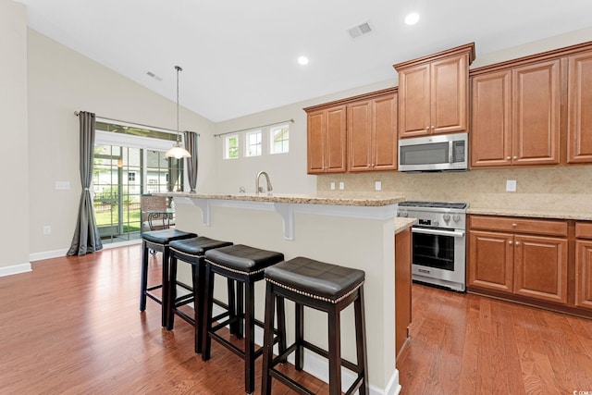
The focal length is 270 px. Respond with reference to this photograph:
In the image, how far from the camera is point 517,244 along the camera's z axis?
262 centimetres

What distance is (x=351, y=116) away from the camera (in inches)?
153

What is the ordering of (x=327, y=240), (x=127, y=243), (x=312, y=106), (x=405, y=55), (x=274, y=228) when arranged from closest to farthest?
(x=327, y=240) → (x=274, y=228) → (x=405, y=55) → (x=312, y=106) → (x=127, y=243)

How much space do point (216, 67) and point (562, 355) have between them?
5.22m

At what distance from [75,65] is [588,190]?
7.38m

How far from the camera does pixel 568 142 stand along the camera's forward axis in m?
2.55

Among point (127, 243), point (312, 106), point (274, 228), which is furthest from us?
point (127, 243)

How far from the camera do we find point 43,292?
3000mm

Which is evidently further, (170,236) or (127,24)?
(127,24)

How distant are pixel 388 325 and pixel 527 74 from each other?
9.60 ft

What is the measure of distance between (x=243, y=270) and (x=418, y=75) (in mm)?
3031

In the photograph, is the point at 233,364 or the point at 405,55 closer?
the point at 233,364

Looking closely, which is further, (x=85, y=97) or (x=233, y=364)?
(x=85, y=97)

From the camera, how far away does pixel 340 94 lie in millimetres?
4402

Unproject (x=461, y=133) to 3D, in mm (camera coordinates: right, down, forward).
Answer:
(1836, -710, 2961)

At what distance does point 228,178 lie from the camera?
21.1ft

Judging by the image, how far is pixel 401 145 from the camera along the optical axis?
338cm

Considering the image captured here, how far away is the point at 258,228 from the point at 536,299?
2745mm

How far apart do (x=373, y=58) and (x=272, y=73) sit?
1593mm

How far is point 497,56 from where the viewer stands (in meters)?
3.12

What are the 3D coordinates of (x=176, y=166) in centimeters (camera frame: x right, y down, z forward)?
(-276, -73, 614)

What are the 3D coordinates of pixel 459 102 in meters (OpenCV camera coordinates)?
(1.80, -1.05, 2.93)

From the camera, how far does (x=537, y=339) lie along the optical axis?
2064 millimetres
